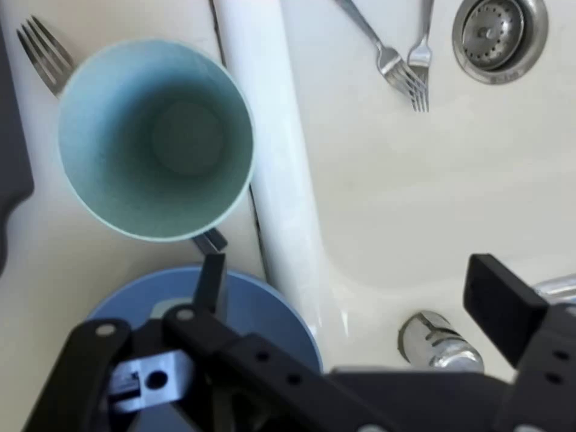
Operator: For this image, determine the depth of the steel fork located at column 57, row 76.
A: 29 cm B: 17 cm
Robot: A
Operator: Does the gap between the lens and the pale counter located at column 46, row 288 exceed 46 cm?
A: Yes B: No
Robot: B
Operator: Where along the depth axis is the spot at pixel column 349, row 99, counting from the camera?
A: 5 cm B: 23 cm C: 50 cm D: 11 cm
Robot: C
